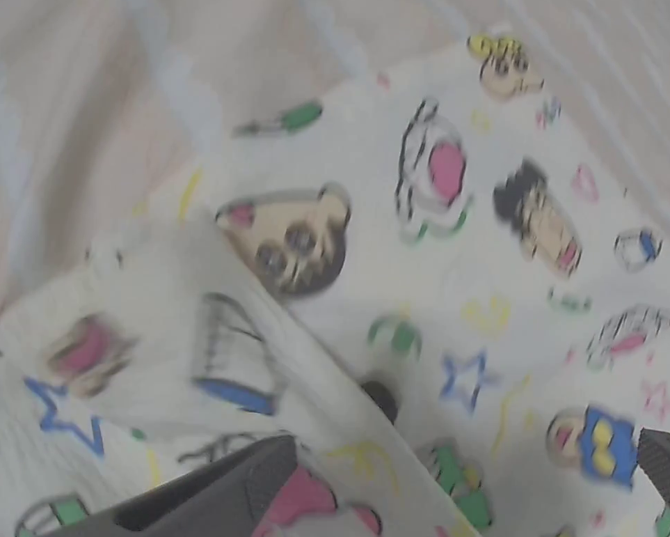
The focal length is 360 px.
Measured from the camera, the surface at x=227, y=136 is 135 mm away.
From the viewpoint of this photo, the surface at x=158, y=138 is 131 mm away.
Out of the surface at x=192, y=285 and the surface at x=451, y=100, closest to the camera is the surface at x=192, y=285.
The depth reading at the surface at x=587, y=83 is 199 mm.
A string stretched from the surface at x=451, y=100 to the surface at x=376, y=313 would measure 111 mm.
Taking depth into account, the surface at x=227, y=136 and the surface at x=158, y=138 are 26 mm apart.
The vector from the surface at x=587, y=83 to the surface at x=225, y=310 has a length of 272 mm.
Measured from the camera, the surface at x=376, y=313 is 126 mm away.
